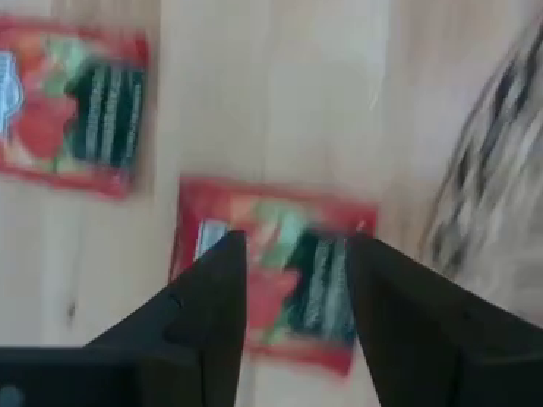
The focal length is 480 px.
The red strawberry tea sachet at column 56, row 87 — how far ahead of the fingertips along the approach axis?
9.3 cm
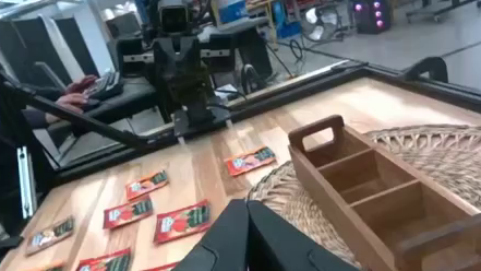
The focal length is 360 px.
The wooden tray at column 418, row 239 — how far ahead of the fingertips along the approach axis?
9.5 cm
